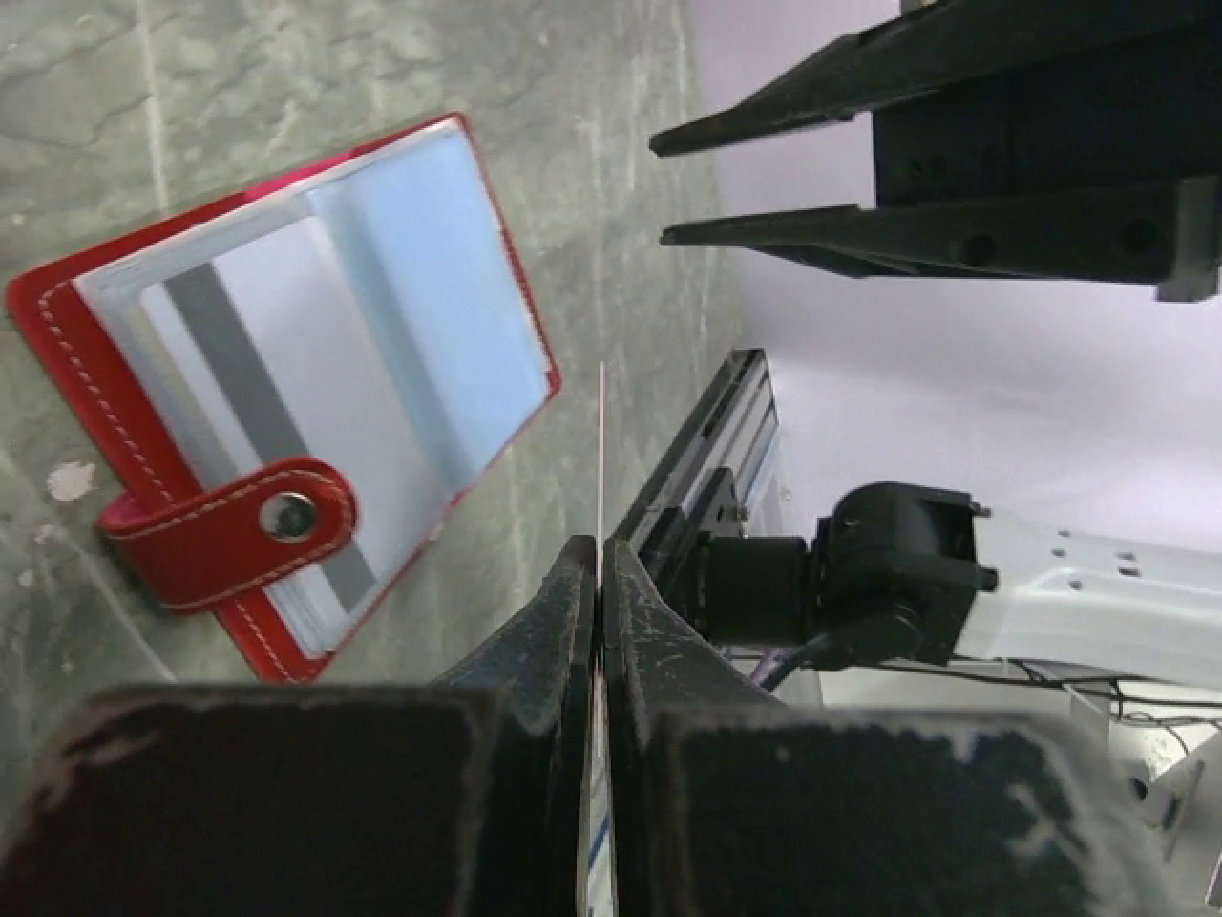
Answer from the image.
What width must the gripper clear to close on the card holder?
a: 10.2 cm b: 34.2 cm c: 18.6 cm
a
